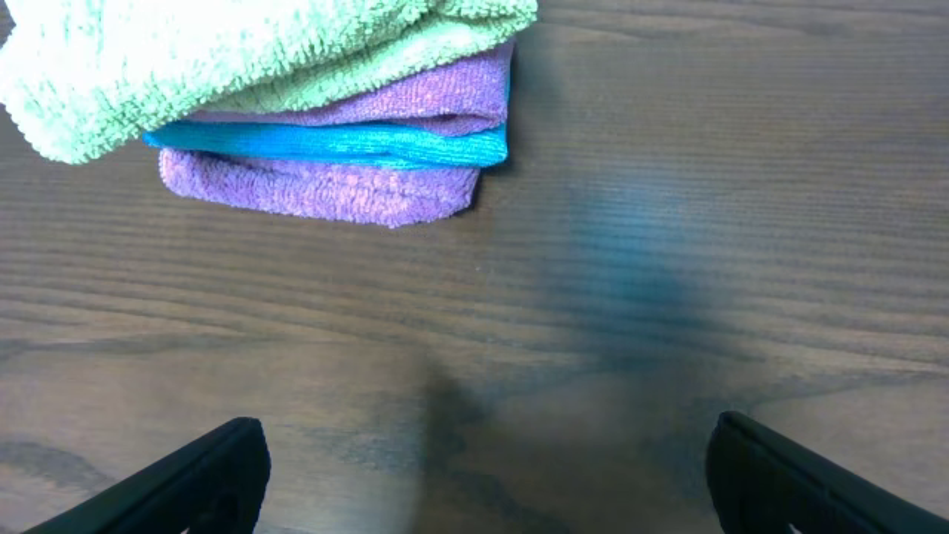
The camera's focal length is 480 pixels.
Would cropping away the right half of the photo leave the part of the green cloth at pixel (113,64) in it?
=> yes
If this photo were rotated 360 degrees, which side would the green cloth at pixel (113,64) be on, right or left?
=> left
